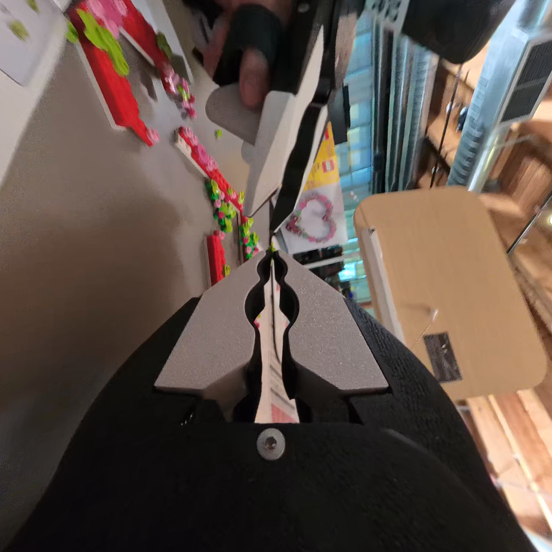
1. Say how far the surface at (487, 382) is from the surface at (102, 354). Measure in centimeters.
Straight line: 47.6 centimeters.
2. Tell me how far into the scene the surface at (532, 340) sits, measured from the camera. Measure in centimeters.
Depth: 37.7 centimeters.
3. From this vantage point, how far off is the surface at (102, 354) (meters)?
0.102 meters or so.
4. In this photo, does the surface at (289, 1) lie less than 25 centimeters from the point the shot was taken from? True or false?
True
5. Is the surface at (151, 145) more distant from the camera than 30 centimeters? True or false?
False
